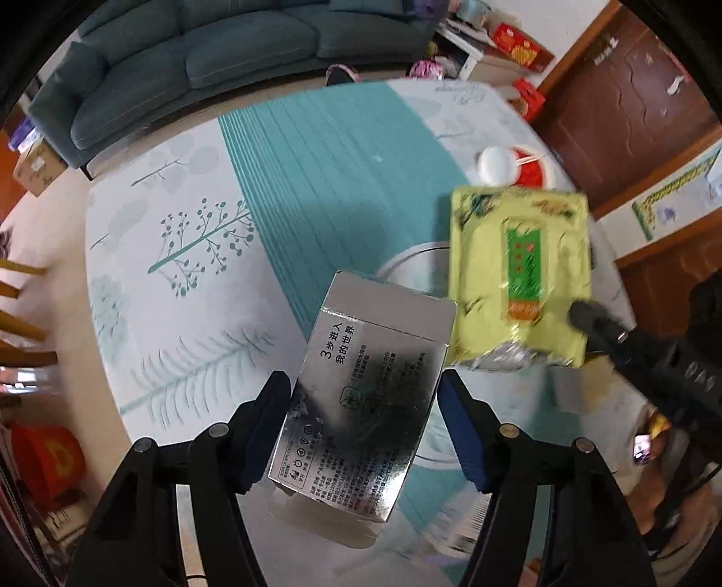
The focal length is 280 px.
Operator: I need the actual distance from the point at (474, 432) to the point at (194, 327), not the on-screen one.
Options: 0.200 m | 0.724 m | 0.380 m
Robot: 0.200 m
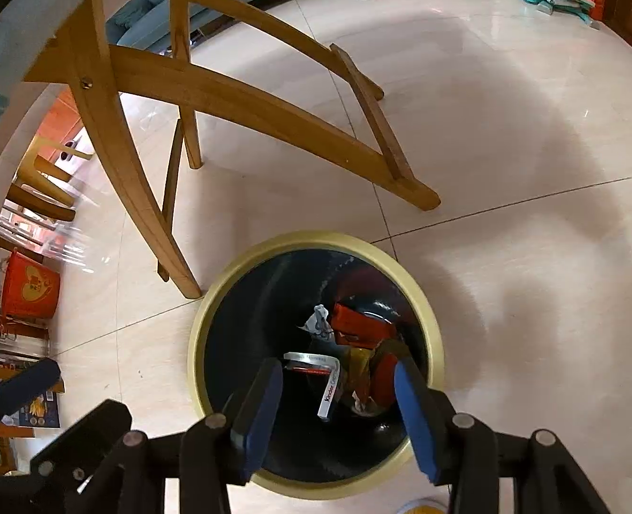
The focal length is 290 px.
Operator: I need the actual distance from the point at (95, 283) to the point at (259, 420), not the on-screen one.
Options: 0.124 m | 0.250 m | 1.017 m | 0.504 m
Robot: 1.017 m
